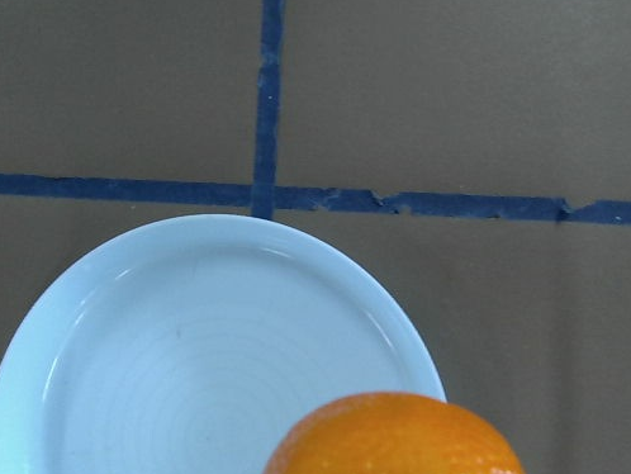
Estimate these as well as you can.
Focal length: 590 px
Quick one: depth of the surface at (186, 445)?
Roughly 24.8 cm from the viewpoint.
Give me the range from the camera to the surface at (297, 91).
Its depth is about 25.9 cm.
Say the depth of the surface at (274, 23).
Its depth is about 26.3 cm.
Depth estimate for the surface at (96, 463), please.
I'd say 25.2 cm.
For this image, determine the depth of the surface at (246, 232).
The depth is 24.0 cm.
